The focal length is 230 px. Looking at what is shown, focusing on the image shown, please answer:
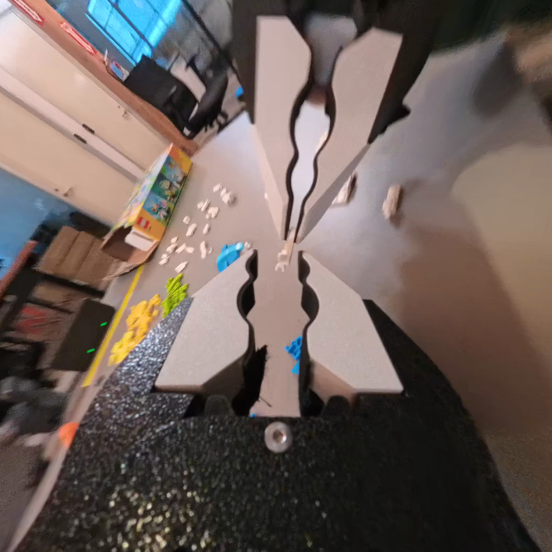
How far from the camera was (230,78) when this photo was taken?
14.005 ft

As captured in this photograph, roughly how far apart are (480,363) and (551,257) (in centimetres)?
6.4

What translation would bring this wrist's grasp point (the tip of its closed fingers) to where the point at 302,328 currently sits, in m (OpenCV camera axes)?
(0.021, 0.057, 0.035)

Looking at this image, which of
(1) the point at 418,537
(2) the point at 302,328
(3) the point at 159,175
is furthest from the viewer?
(3) the point at 159,175

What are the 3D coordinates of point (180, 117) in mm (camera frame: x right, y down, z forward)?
(-864, -1428, 2086)

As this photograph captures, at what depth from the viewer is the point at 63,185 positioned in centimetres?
323.8

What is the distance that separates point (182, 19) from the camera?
4.303m

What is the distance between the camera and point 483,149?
158 millimetres

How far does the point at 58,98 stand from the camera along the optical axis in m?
3.339

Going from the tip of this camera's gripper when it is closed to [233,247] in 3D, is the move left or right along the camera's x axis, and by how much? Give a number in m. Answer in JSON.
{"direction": "left", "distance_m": 0.052}

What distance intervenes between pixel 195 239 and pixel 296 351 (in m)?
0.291

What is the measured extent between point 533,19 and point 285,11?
20.8 cm

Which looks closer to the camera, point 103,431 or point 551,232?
point 103,431

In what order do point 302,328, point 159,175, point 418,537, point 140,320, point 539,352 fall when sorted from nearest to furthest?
1. point 418,537
2. point 539,352
3. point 302,328
4. point 140,320
5. point 159,175

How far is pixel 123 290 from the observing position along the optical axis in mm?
507

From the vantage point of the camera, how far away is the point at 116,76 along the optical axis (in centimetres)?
263.3

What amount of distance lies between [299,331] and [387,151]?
0.179 metres

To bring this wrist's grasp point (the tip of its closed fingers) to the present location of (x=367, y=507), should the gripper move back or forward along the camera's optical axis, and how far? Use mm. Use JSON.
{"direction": "back", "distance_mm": 111}

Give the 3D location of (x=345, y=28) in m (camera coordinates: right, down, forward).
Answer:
(0.034, -0.121, 0.113)

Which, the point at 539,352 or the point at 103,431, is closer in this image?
the point at 103,431

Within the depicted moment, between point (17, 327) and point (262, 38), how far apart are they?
4.090 metres

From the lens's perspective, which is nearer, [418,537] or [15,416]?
[418,537]

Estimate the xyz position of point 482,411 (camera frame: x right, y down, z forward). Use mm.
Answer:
(96, 63, 108)

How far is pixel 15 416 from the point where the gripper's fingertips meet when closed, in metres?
0.549

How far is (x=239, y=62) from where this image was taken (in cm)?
11.1

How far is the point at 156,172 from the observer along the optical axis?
0.540m

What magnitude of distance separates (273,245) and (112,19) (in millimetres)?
6673
